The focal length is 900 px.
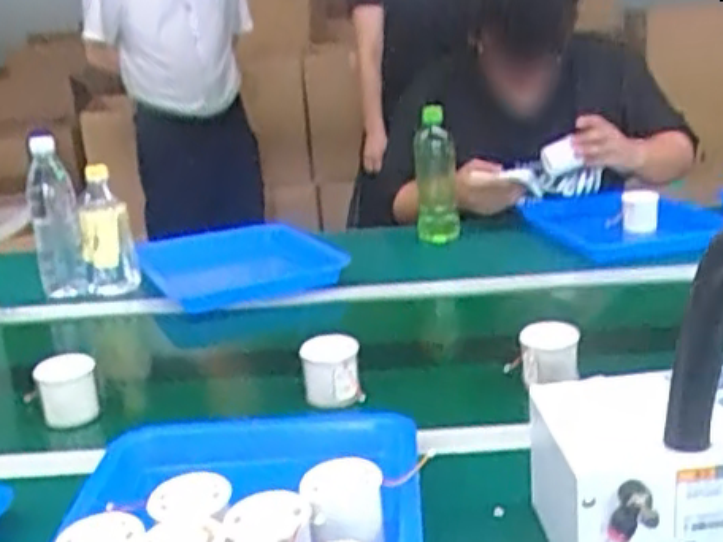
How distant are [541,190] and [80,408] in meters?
1.089

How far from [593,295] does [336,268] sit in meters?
0.369

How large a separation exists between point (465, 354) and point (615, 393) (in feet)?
1.139

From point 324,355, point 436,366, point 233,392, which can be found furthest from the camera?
point 233,392

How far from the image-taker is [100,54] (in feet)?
8.474

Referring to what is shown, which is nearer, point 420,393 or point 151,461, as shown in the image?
point 151,461

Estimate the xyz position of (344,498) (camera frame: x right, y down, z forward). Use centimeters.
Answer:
(-1.1, 15.8, 63.0)

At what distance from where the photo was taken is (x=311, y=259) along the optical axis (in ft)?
4.570

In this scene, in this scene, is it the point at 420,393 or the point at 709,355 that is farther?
the point at 420,393

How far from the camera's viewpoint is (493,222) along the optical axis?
1626 mm

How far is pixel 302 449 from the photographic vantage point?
801 millimetres

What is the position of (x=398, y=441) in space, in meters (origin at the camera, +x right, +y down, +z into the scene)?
(0.032, 0.148, 0.786)

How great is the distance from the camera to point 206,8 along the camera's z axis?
260.9cm

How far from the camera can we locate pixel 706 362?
515mm

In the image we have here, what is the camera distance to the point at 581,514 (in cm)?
56.1

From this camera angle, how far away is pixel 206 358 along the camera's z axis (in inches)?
49.03

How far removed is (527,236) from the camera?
5.034 ft

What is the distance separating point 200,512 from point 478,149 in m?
1.145

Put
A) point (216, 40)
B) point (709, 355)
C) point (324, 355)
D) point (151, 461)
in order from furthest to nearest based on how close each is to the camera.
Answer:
point (216, 40)
point (324, 355)
point (151, 461)
point (709, 355)

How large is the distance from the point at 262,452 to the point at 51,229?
680 mm

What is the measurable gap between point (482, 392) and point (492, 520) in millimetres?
343

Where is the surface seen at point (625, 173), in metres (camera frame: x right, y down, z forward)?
(0.478, -0.177, 1.621)

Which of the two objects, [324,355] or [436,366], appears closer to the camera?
[324,355]
